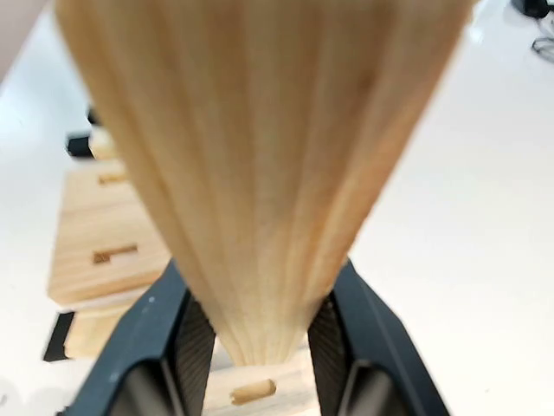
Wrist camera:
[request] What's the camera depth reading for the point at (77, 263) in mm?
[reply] 210 millimeters
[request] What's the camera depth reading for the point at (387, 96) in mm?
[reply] 35 millimeters
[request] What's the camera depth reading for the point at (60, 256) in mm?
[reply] 211 millimeters
